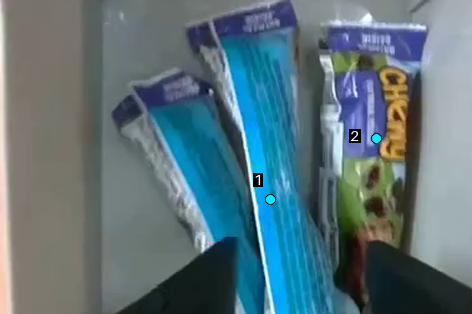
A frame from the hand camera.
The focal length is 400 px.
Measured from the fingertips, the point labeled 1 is 25 mm away.
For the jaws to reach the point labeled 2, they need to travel 24 mm to the right, 26 mm up and 36 mm forward.
